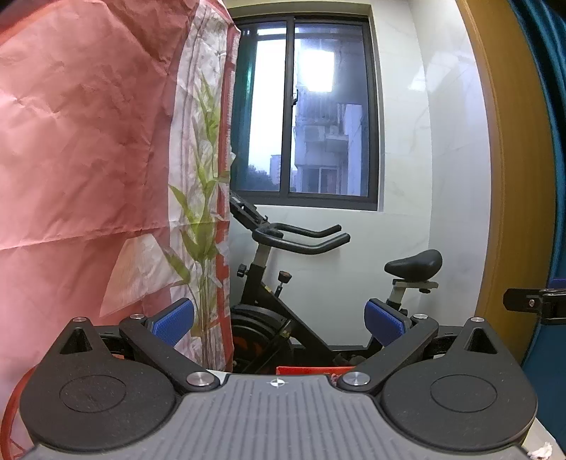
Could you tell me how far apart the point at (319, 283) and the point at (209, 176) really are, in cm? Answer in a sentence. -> In the real scene, the point at (319, 283) and the point at (209, 176) are separated by 81.6 cm, point to point.
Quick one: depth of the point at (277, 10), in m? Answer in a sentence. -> Measured from the camera, the point at (277, 10) is 1.258 m away.
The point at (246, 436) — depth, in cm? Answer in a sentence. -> The point at (246, 436) appears at a camera distance of 4.1 cm.
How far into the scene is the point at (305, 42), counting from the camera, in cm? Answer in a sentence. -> The depth of the point at (305, 42) is 132.8 cm.
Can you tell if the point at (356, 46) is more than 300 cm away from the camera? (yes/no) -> No.
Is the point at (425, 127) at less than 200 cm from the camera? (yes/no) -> Yes.
